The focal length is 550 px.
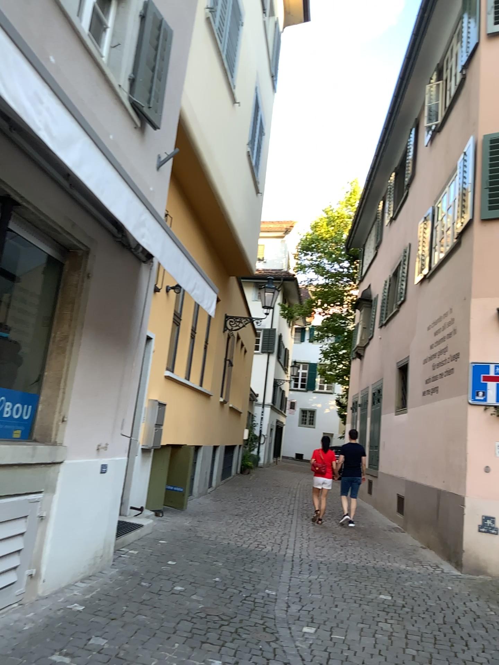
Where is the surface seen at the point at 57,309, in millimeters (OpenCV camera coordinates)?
(-1501, -127, 4336)

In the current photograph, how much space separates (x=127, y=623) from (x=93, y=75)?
3940 mm

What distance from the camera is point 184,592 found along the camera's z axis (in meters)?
4.57

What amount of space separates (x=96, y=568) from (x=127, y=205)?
3424 millimetres

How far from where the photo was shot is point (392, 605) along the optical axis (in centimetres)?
497

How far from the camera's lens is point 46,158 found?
367cm

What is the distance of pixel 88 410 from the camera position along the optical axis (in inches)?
180

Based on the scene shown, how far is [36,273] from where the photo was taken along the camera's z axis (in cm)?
467

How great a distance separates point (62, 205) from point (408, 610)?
4462 mm

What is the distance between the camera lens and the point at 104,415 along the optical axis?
4.86m

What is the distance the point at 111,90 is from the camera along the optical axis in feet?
14.8

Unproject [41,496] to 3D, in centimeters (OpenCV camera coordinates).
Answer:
(-146, 121, 390)

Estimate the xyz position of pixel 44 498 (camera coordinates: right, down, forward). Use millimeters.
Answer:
(-1455, 1236, 3938)

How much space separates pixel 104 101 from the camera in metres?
4.32

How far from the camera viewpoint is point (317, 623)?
4.31 metres
